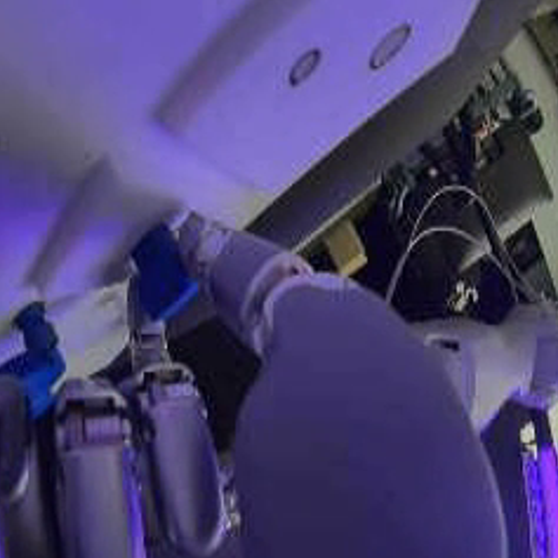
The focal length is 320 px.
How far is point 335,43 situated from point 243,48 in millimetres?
36

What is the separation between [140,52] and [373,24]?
0.079m

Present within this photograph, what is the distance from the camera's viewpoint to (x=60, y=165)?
0.067 meters

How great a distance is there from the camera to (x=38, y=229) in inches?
2.99

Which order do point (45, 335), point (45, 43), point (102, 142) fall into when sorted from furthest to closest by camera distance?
point (45, 335)
point (102, 142)
point (45, 43)

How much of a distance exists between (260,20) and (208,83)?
1.9cm

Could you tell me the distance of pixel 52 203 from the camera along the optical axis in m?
0.074

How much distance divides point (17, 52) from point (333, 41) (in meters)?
0.087

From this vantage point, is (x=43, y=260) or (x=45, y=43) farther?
(x=43, y=260)

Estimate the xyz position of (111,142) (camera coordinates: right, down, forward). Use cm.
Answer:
(-4.3, -3.1, 7.5)

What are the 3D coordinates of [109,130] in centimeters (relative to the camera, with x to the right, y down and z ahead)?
(-4.1, -3.2, 7.1)

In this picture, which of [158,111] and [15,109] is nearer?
[15,109]

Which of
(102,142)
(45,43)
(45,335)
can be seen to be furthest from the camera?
(45,335)

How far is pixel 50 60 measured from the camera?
4.5 cm

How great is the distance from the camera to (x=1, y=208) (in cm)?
5.9

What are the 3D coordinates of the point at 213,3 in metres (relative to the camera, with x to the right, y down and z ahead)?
(-0.013, -0.051, 0.064)

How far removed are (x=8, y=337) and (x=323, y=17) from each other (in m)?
0.151

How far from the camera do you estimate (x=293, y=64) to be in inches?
3.68

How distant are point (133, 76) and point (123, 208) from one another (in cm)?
4.6

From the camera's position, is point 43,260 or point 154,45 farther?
point 43,260

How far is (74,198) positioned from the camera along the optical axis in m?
0.079

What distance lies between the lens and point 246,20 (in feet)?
0.238

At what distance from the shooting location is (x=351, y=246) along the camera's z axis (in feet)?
6.815
